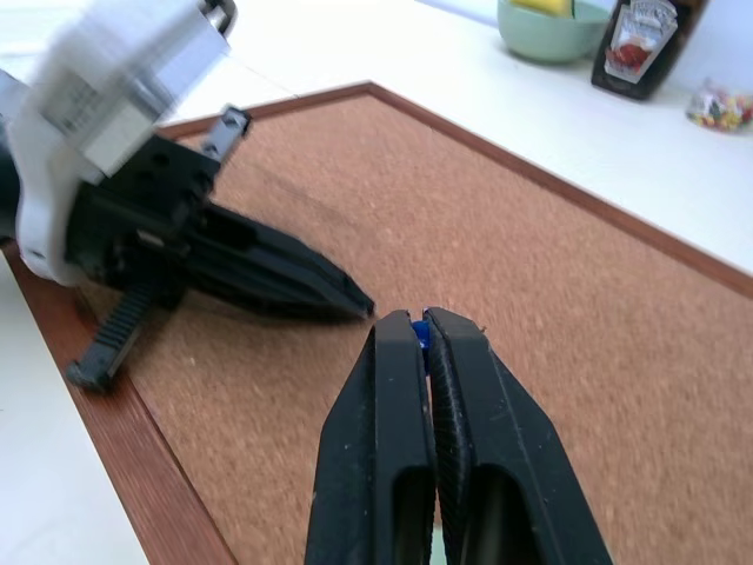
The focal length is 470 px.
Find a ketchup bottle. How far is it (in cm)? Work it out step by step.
Location: (647, 34)
Edges: (610, 22), (678, 57)
Size in the image = √((678 - 610)² + (57 - 22)²) = 76 px
True size ≈ 7.4 cm
Distance from the camera = focal length × true size / size in the image = 470 × 7.4 / 76 = 45.8 cm
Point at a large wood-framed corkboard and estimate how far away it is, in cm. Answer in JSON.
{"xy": [624, 326], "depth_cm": 21.0}
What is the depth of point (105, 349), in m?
0.156
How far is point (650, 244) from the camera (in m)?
0.264
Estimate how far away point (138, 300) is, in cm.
17.1
